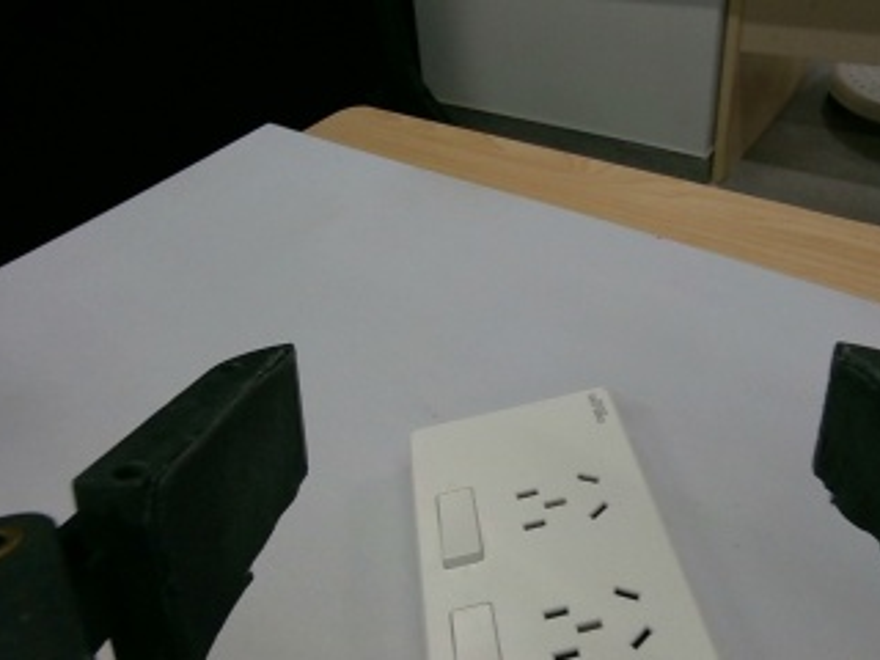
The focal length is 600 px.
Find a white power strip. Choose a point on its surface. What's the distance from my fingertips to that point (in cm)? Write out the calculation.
Where the fingertips would meet: pixel (555, 364), depth ≈ 11.2 cm
White power strip: pixel (551, 573), depth ≈ 19.7 cm
Ahead = object depth - fingertip depth = 19.7 - 11.2 = 8.5 cm
Right of the fingertips ≈ 0.6 cm
Down from the fingertips ≈ 7.4 cm
Distance = √(ahead² + right² + down²) = √(8.5² + 0.6² + 7.4²) = 11.3 cm
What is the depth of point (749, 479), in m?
0.24
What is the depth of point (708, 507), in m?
0.23
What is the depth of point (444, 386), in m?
0.30
